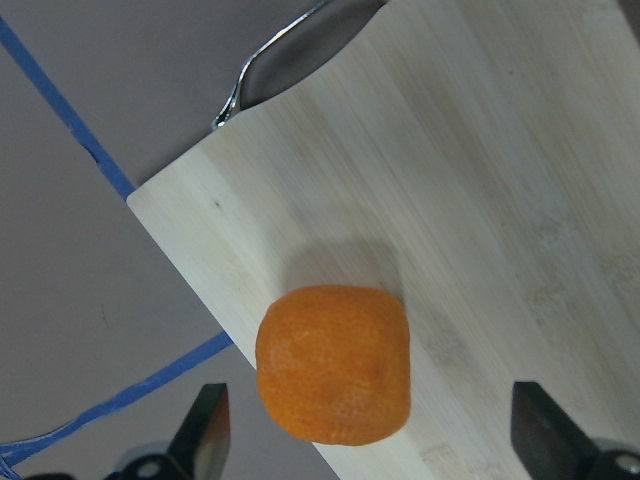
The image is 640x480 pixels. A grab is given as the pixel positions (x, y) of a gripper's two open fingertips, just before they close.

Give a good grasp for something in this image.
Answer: [[243, 349], [435, 358]]

